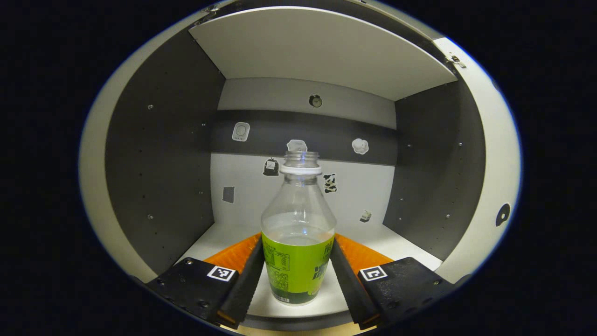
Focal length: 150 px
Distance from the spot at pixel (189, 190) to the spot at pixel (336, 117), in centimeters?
Approx. 35.7 cm
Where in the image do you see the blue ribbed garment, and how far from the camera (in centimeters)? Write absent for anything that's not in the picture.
absent
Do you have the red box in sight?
No
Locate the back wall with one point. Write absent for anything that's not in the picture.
(359, 186)
